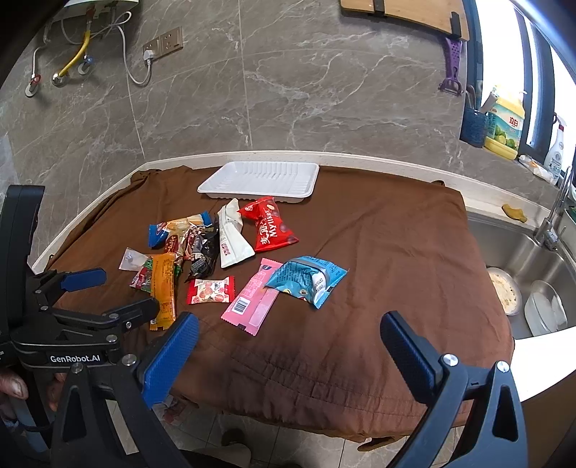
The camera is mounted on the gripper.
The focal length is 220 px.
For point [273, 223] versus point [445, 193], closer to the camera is point [273, 223].
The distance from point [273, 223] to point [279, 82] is 41.6 cm.
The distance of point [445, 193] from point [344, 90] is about 39.5 cm.
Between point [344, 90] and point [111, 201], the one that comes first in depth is point [344, 90].
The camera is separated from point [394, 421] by 15.9 cm.
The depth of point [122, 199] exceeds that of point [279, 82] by 10.6 cm.
